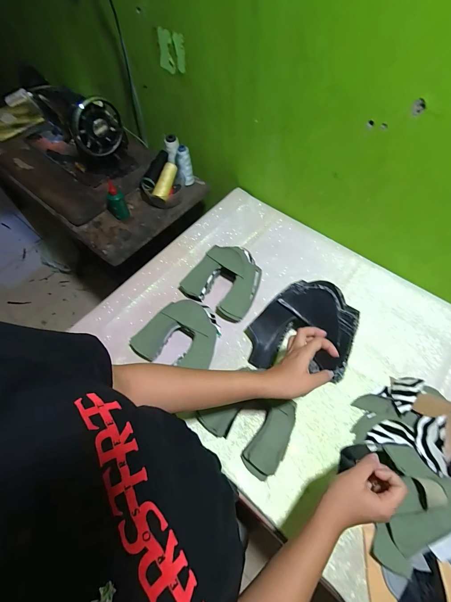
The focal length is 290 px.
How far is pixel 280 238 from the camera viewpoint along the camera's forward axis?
0.78 meters

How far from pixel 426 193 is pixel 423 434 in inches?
17.64

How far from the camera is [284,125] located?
676mm

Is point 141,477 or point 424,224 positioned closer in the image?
point 141,477

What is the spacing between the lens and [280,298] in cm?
58.4

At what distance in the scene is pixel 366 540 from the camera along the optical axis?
17.89 inches

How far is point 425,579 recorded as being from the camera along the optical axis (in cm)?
42.1

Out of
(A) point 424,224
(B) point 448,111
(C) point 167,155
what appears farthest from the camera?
(C) point 167,155

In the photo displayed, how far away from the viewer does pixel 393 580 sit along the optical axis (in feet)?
1.39

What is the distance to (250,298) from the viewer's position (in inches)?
25.48

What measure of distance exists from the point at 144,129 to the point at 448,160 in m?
0.94

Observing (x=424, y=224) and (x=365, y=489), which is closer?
(x=365, y=489)

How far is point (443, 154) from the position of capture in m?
0.48

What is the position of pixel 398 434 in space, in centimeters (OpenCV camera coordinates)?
(31.2, 24.1, 51.7)

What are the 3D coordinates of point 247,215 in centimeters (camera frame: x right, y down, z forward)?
(6.3, -24.7, 82.1)

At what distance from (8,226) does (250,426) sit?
1881 mm

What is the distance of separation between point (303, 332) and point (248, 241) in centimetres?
37.8

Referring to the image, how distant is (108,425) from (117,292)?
508 millimetres

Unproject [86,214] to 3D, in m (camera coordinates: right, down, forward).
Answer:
(-0.388, -0.242, 0.798)

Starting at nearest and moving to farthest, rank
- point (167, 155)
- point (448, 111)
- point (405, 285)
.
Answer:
point (448, 111), point (405, 285), point (167, 155)

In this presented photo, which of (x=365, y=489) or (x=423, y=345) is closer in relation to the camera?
(x=365, y=489)

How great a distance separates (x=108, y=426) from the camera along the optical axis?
8.13 inches

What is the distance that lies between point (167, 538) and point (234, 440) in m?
0.36
